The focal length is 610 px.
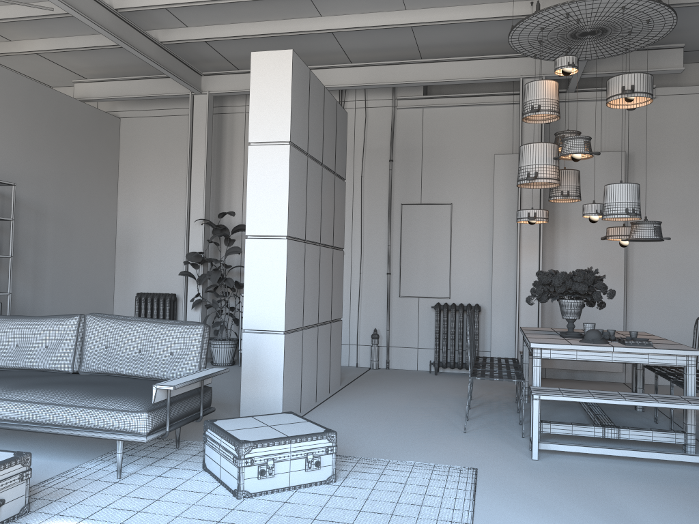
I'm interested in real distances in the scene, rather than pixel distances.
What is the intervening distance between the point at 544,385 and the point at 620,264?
187 centimetres

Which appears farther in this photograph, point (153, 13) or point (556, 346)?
point (153, 13)

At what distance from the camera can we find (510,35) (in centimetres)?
589

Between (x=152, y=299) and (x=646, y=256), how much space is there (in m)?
7.03

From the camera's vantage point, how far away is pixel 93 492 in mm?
3458

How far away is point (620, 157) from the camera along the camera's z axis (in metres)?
7.84

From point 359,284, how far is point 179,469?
5051 millimetres

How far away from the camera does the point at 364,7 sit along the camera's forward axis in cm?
681

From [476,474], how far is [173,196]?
702 centimetres

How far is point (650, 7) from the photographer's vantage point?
5.22 metres

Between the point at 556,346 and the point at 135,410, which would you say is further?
the point at 556,346

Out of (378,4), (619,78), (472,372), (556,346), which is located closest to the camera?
(556,346)

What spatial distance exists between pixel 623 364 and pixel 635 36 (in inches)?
164

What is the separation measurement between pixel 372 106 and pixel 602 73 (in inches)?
122

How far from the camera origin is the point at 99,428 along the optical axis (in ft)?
12.0

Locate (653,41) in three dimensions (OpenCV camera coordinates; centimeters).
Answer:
(298, -216, 593)

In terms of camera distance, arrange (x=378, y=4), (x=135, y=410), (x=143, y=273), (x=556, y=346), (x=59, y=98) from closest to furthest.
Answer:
(x=135, y=410) → (x=556, y=346) → (x=378, y=4) → (x=59, y=98) → (x=143, y=273)

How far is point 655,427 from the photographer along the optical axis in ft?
17.8

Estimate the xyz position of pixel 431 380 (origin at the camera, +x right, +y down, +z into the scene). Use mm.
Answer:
(1037, 1505, 7692)

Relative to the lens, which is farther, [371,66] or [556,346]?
[371,66]

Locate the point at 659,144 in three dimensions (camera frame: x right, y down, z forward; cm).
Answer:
(404, -154, 790)

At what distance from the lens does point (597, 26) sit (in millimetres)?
5621

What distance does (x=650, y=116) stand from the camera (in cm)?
793
